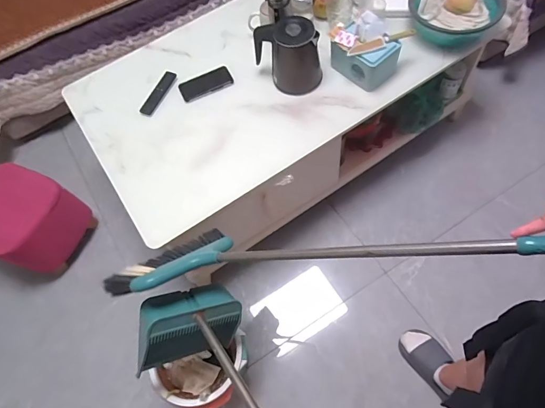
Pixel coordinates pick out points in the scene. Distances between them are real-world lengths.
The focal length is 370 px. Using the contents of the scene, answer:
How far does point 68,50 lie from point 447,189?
157.1cm

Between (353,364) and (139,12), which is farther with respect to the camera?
(139,12)

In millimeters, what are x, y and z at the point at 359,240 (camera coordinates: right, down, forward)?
(328, 138, 1364)

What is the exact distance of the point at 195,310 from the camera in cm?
80.0

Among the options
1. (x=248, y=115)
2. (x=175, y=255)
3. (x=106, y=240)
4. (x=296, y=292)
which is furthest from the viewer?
(x=296, y=292)

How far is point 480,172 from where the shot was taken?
1.501m

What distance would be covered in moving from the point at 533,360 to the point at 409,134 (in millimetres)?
1110

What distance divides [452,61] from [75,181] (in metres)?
1.508

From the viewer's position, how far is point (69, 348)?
131.4cm

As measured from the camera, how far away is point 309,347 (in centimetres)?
122.3

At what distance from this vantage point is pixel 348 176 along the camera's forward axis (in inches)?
53.45

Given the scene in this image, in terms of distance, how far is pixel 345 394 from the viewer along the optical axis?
1.138 meters

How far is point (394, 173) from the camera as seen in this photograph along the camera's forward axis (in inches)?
57.62

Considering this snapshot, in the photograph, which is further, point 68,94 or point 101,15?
point 101,15

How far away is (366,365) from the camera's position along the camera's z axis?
3.911 ft

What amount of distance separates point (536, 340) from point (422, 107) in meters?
1.140

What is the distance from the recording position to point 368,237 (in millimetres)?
1375

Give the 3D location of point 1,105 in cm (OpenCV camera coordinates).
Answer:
(-103.8, -37.4, 150.7)

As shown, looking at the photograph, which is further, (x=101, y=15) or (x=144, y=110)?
(x=101, y=15)

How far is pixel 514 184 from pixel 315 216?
33.35 inches

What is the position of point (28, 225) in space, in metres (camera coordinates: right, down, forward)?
(-0.800, 0.075, 1.262)

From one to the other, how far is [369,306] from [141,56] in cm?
113.1

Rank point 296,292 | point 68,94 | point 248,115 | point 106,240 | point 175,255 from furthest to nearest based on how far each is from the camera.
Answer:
point 296,292 > point 106,240 > point 68,94 > point 248,115 > point 175,255
